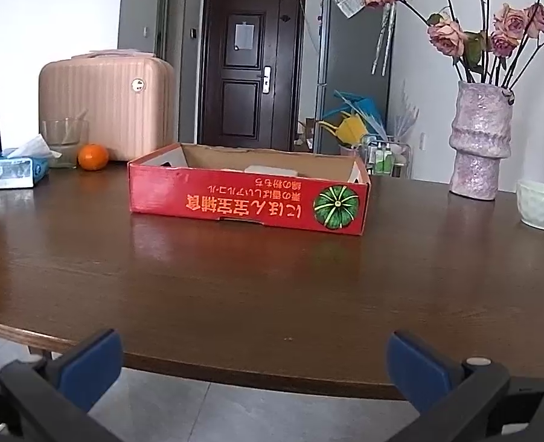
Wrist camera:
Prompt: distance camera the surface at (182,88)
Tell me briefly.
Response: About 4554 mm from the camera.

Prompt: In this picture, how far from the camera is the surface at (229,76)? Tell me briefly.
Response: 5002 mm, roughly.

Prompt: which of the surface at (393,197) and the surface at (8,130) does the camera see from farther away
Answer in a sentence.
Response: The surface at (8,130), it's more distant.

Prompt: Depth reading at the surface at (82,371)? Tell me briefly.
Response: 100 mm, roughly.

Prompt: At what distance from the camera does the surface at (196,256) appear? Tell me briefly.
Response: Roughly 477 mm.

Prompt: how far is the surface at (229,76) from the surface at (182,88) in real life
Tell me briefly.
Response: Best guess: 693 mm.

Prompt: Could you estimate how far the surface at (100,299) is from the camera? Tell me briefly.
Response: Looks like 367 mm.

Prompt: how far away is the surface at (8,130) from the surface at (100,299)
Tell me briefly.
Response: approx 3450 mm

